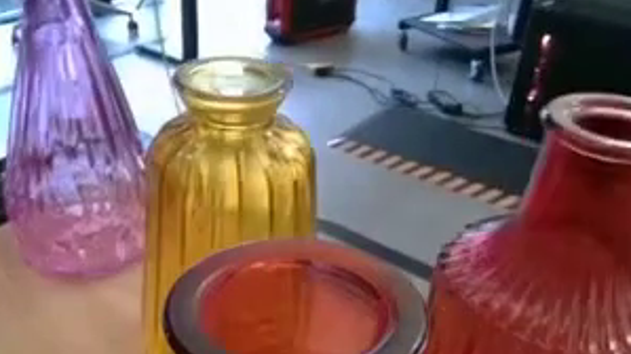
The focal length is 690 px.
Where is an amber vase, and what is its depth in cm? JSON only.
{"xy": [231, 159], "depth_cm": 20.5}
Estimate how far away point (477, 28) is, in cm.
339.1
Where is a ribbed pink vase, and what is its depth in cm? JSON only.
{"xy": [74, 148], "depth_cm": 28.3}
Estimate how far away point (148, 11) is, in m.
3.67
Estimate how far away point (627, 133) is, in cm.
14.1
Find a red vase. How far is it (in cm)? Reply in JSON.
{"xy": [562, 315], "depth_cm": 14.5}
